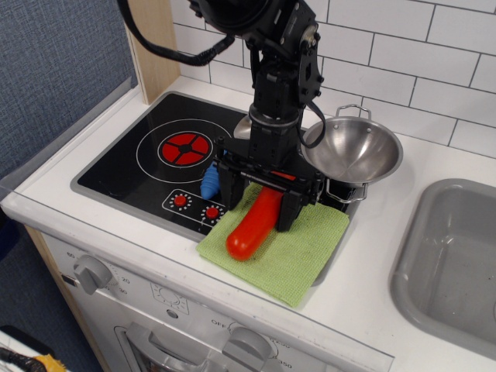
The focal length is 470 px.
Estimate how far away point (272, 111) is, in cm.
35.7
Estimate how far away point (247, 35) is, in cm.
29.1
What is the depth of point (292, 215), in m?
0.402
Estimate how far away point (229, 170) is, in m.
0.408
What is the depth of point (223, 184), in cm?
42.0
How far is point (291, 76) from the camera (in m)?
0.344
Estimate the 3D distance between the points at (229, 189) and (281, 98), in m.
0.109
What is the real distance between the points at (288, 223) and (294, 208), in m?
0.020
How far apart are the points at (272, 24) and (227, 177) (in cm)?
16.1
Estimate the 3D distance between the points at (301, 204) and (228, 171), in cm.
6.9
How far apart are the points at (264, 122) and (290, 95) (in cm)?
2.8
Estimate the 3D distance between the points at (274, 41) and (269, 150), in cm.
10.9
